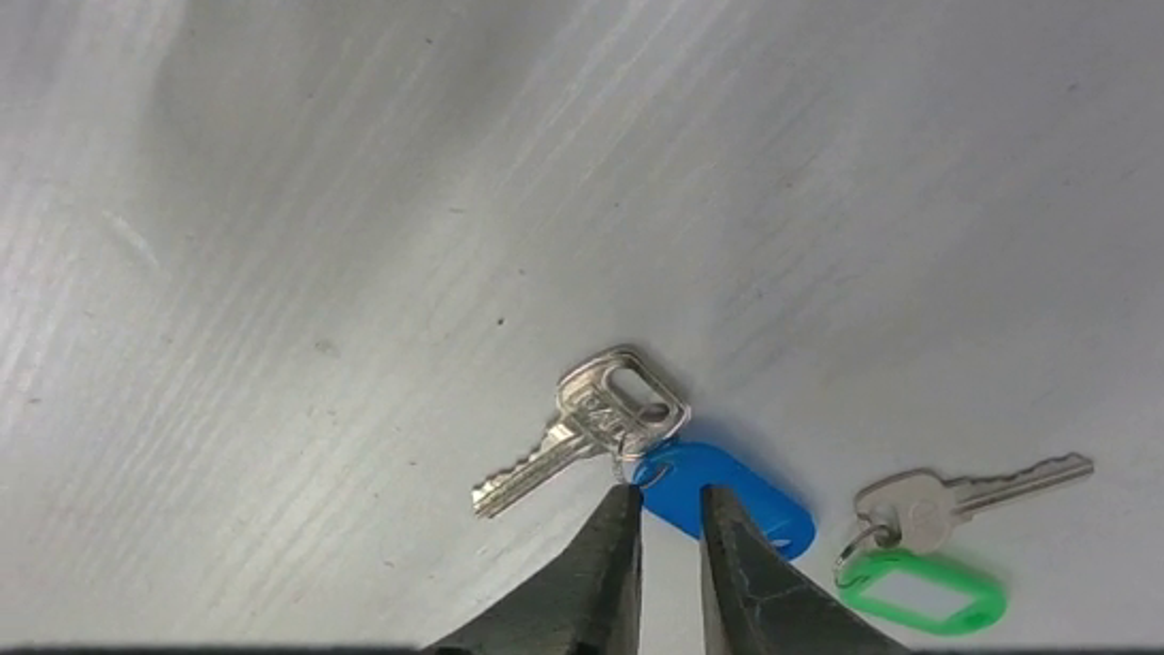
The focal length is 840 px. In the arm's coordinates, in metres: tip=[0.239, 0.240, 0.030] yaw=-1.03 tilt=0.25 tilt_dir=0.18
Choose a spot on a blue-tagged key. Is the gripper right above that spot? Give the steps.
Blue-tagged key: at (674, 468)
Where the gripper would land: (663, 429)
Gap right in the picture: about 0.002 m
Gap up in the picture: about -0.008 m
Picture right, in the arm's axes = (cos(yaw), sin(yaw)) = (cos(-1.03), sin(-1.03)) = (0.515, -0.857)
Picture up, in the arm's axes = (-sin(yaw), cos(yaw)) = (0.857, 0.515)
Move = gap right * picture right + gap up * picture up = 0.002 * (0.515, -0.857) + (-0.008) * (0.857, 0.515) = (-0.006, -0.006) m
New position = tip + move = (0.239, 0.240) + (-0.006, -0.006) = (0.233, 0.234) m
Length of the move = sqrt((-0.006)^2 + (-0.006)^2) = 0.008 m
Lined up (within 0.02 m)? 0.008 < 0.02, so yes
